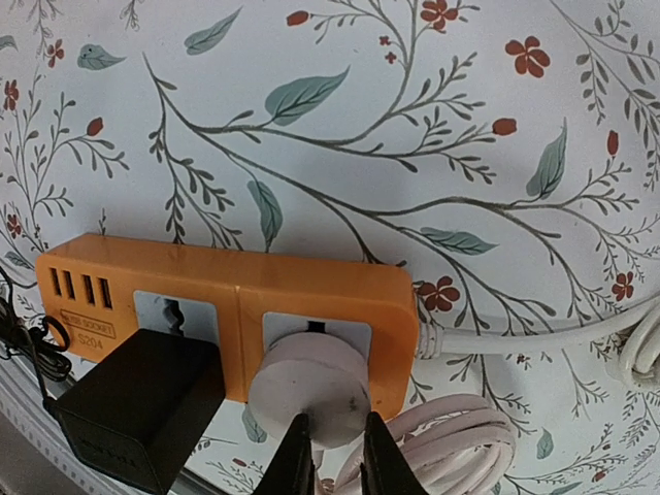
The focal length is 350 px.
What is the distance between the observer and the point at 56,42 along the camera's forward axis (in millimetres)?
118

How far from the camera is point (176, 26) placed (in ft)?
0.37

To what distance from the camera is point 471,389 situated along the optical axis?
13.8 cm

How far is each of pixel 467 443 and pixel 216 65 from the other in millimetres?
166

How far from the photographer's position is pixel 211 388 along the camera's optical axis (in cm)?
10.4

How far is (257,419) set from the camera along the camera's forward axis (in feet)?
0.31

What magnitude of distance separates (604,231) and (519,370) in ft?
0.23

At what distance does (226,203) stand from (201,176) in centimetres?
1.5

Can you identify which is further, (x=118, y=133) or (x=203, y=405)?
(x=118, y=133)

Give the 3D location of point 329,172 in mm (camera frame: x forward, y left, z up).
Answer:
(122, 1, 25)

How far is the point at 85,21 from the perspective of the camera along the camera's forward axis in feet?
0.38

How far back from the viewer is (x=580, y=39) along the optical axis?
9.4 centimetres

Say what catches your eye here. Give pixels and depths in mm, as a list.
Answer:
- orange power strip [258, 288]: 104 mm
- white plug [309, 387]: 89 mm

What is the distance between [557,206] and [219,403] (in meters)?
0.14

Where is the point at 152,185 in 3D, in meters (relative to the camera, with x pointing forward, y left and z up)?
(0.132, 0.074, 0.025)

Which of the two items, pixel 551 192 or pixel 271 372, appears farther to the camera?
pixel 551 192

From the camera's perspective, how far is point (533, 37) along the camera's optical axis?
0.10 m

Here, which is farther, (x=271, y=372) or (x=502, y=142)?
(x=502, y=142)
